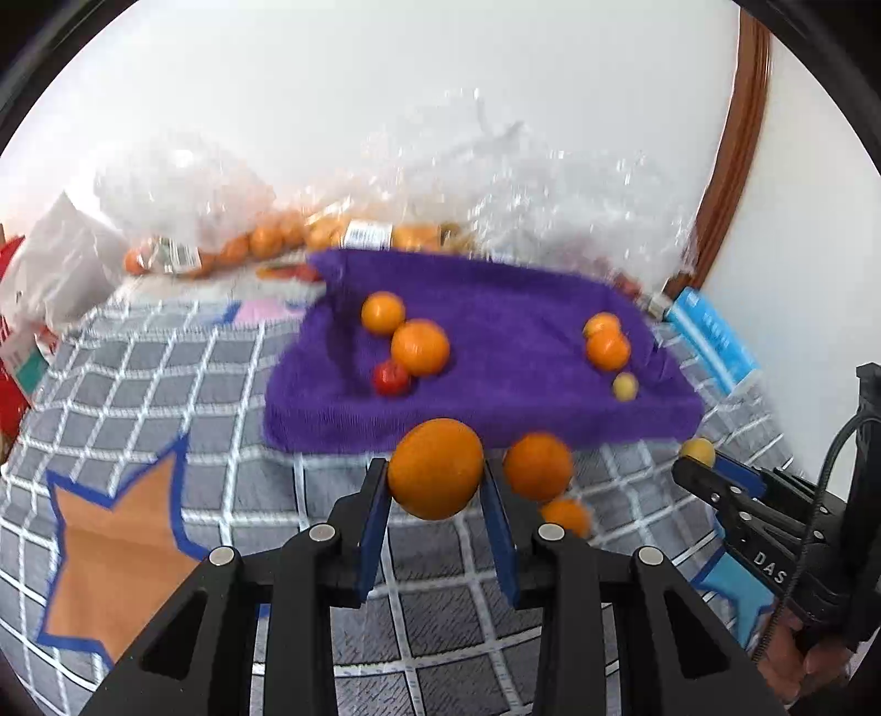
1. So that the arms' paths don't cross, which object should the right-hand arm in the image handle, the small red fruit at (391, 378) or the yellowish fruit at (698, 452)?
The yellowish fruit
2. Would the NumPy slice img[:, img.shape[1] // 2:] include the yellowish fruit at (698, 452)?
Yes
